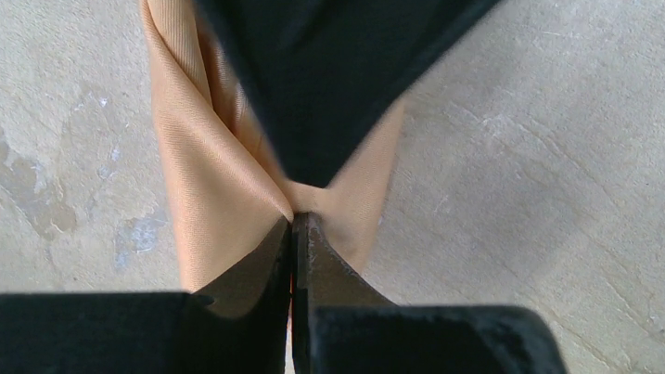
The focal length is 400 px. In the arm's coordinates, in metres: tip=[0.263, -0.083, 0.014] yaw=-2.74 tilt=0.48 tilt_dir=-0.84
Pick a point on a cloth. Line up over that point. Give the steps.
Cloth: pixel (231, 192)
Going straight down, the gripper lands at: (303, 211)
Offset right in the picture ≈ -0.022 m
Offset up in the picture ≈ 0.015 m
Picture right, in the arm's axes = (cos(yaw), sin(yaw)) = (cos(-2.74), sin(-2.74)) = (-0.920, -0.391)
Picture up, in the arm's axes = (-sin(yaw), cos(yaw)) = (0.391, -0.920)
Move = offset right × picture right + offset up × picture up = -0.022 × (-0.920, -0.391) + 0.015 × (0.391, -0.920) = (0.026, -0.005) m
New position = tip + move = (0.263, -0.083) + (0.026, -0.005) = (0.289, -0.088) m
Length of the move = √(0.026² + (-0.005)²) = 0.026 m
Lined up before moving (within 0.02 m)? 0.026 ≥ 0.02, so no
